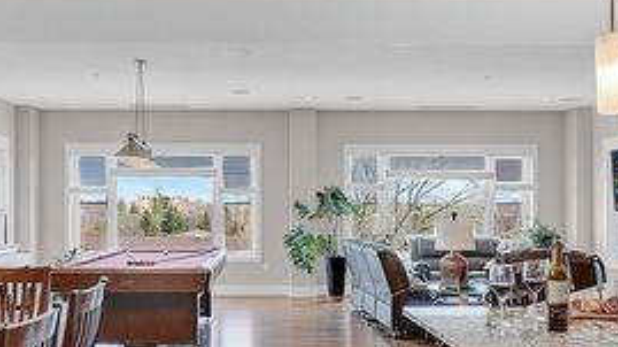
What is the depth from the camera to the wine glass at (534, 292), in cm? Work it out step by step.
Opposite edges: (542, 259), (539, 320)
True span parallel to the image plane ≈ 21.3 cm
Span in the image = √((542 - 539)² + (320 - 259)²) = 61 px
Focal length ≈ 700 px
Depth = focal length · true span / span in the image = 700 · 21.3 / 61 = 244.4 cm
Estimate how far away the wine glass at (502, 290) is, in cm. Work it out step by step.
Opposite edges: (500, 259), (496, 322)
True span parallel to the image plane ≈ 22.3 cm
Span in the image = √((500 - 496)² + (322 - 259)²) = 63 px
Depth = focal length · true span / span in the image = 700 · 22.3 / 63 = 247.8 cm
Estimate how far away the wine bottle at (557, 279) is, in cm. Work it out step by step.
Opposite edges: (557, 238), (557, 333)
True span parallel to the image plane ≈ 31.3 cm
Span in the image = 333 - 238 = 95 px
Depth = focal length · true span / span in the image = 700 · 31.3 / 95 = 230.6 cm
